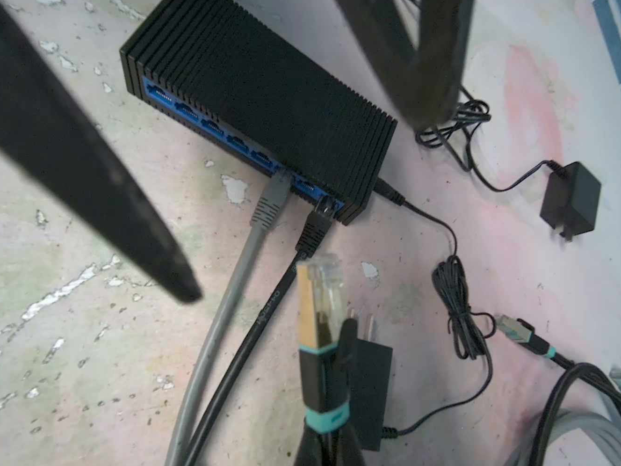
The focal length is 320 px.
**Zoomed in at the bottom of this image and scrolling up, which of the black ribbed switch or the plug comes into view first?**
the plug

**Adding atmospheric haze in post, where far objects fade toward gray, which of the plug or the black ribbed switch would keep more of its original color?**
the plug

**If the camera faces along -z, as in OpenGL, which would have the smaller z coordinate, the plug or the black ribbed switch?**
the black ribbed switch

